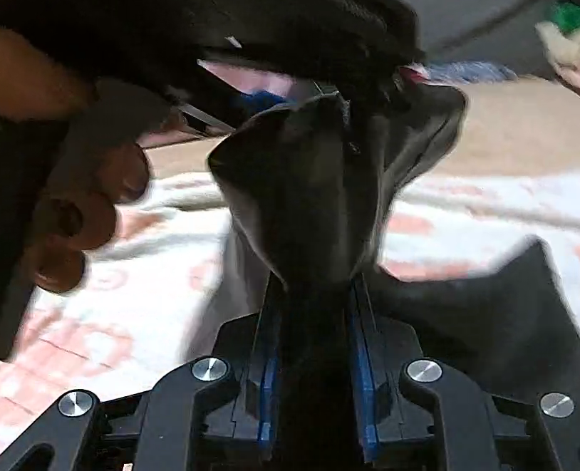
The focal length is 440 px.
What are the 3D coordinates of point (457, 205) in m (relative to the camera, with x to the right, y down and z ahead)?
(0.221, -0.036, 0.546)

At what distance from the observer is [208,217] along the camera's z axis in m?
0.61

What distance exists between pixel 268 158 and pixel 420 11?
1976 millimetres

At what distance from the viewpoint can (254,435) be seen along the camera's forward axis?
0.226 feet

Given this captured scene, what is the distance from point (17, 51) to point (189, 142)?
1.03 m

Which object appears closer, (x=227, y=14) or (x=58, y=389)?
(x=227, y=14)

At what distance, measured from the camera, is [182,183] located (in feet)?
2.33

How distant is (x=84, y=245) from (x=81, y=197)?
0.056ft

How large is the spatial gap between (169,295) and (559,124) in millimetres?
943

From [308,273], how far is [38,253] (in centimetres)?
8.3

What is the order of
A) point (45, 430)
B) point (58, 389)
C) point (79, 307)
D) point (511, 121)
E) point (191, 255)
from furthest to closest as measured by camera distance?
1. point (511, 121)
2. point (191, 255)
3. point (79, 307)
4. point (58, 389)
5. point (45, 430)

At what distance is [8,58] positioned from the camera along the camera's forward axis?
9.0 cm

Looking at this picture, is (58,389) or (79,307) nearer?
(58,389)

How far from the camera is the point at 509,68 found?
63.93 inches

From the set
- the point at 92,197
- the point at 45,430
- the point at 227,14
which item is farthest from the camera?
the point at 92,197

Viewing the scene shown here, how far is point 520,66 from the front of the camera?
1.61 m

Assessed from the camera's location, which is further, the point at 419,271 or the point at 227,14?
the point at 419,271

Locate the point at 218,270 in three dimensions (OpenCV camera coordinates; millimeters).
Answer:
(-77, 39, 470)

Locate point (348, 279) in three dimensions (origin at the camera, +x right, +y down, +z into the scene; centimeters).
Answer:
(1.5, 1.1, 11.1)

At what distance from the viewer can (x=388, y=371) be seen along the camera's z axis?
8.2cm

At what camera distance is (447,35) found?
5.558ft

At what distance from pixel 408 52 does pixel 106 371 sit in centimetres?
33.6

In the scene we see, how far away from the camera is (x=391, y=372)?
82 mm
